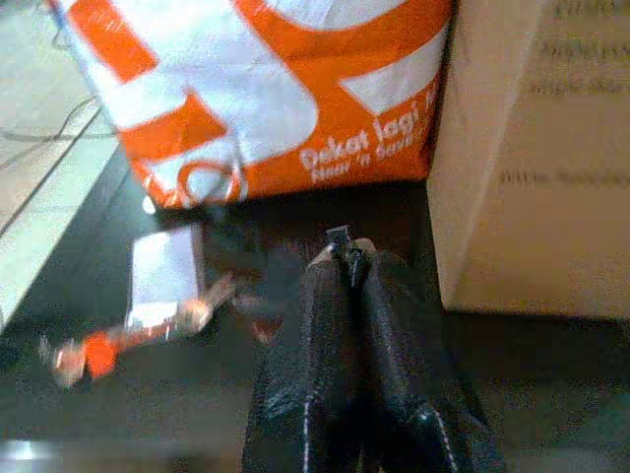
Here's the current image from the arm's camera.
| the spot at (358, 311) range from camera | 7.8 cm |
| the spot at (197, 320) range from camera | 29.5 cm |
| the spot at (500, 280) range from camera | 23.3 cm |
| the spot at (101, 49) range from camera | 28.3 cm |
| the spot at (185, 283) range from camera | 32.5 cm |
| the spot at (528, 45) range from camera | 14.5 cm |
